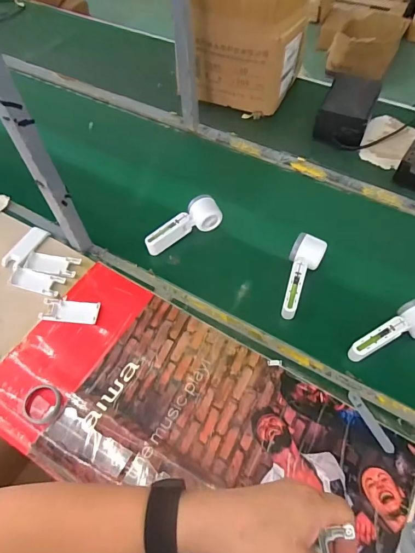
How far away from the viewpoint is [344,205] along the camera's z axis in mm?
840

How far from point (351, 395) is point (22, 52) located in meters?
1.316

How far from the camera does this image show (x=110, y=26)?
1.177m

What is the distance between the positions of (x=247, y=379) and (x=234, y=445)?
4.00 inches

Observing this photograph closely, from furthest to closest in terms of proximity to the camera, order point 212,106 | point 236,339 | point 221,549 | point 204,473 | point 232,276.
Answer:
point 212,106 → point 232,276 → point 236,339 → point 204,473 → point 221,549

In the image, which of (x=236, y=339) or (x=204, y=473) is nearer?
(x=204, y=473)

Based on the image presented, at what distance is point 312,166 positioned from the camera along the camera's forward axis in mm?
879

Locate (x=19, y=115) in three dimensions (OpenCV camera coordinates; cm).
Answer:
(-25.7, -22.1, 52.6)

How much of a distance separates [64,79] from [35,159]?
0.685 meters

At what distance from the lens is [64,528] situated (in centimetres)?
25.9

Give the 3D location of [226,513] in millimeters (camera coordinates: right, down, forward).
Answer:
(13, 157, 254)

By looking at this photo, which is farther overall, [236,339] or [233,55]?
[233,55]

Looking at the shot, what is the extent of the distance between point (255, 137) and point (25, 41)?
0.851 metres

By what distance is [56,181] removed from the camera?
24.91 inches

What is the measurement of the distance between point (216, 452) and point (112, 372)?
21.0 centimetres

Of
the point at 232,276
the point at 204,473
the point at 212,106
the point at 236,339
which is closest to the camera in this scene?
the point at 204,473

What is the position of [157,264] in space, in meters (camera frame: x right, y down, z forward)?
(-0.101, -0.025, 0.782)

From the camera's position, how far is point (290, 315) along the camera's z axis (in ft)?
2.191

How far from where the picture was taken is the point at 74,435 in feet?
1.913

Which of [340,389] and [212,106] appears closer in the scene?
[340,389]

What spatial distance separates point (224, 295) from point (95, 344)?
0.307 metres

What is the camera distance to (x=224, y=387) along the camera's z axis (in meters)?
0.617

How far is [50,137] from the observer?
0.952 meters
